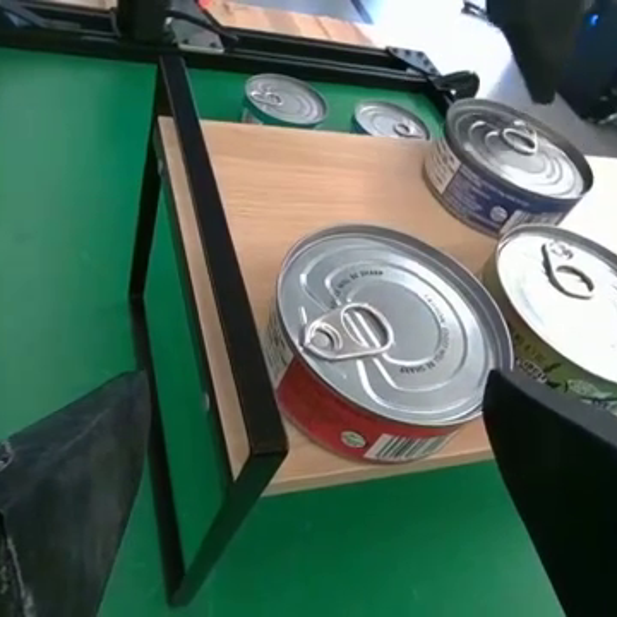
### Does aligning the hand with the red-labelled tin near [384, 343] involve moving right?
Yes

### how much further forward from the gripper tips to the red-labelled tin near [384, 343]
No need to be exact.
About 7 cm

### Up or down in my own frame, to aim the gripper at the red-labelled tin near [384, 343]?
Down

